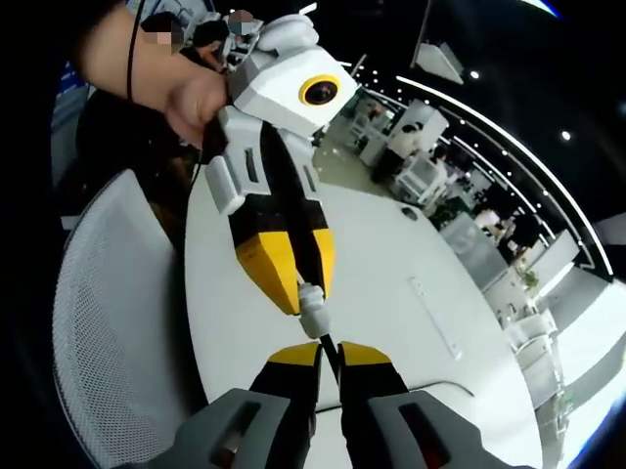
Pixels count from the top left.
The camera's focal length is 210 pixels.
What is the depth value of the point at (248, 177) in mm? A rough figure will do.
103 mm.
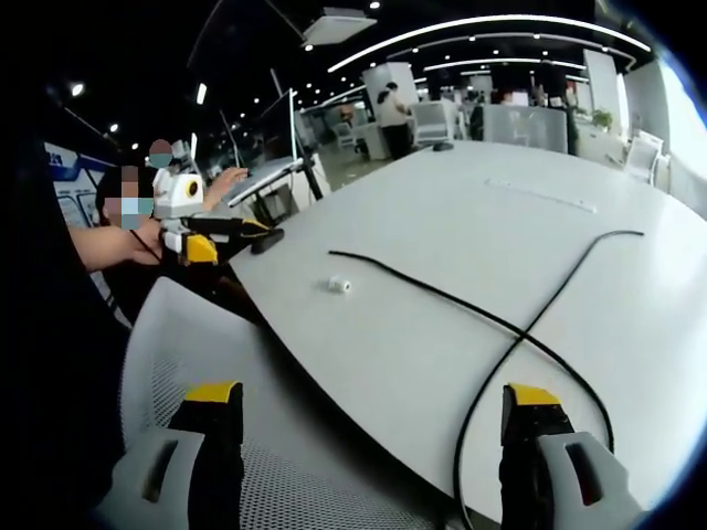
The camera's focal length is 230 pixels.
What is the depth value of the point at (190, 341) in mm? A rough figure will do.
233 mm.
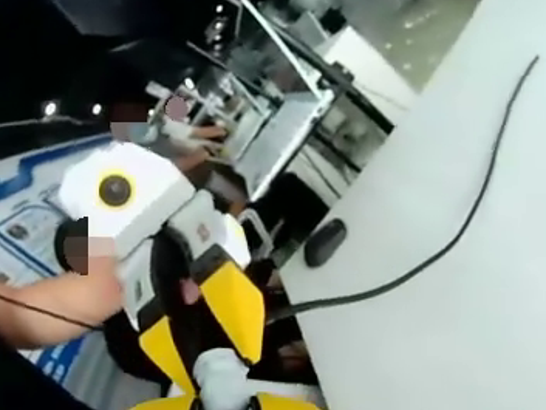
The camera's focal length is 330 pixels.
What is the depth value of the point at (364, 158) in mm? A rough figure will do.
2231 mm.
